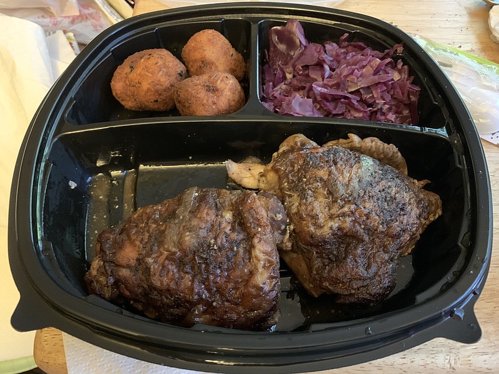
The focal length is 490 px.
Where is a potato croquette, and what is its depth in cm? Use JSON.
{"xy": [148, 80], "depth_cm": 29.3}
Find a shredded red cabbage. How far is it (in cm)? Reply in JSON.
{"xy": [337, 79], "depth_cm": 29.3}
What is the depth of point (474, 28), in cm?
35.1
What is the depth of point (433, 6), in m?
0.361
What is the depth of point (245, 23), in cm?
31.1
